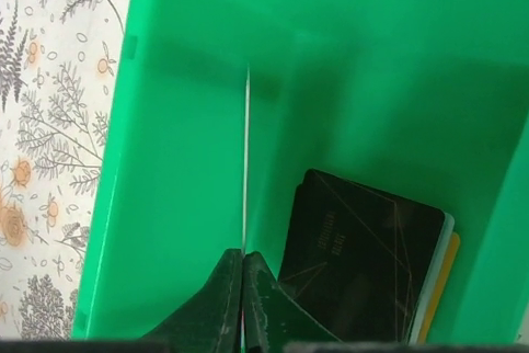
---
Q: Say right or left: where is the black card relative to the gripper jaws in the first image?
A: right
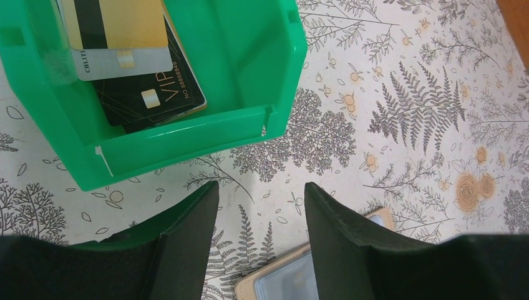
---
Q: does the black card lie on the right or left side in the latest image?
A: left
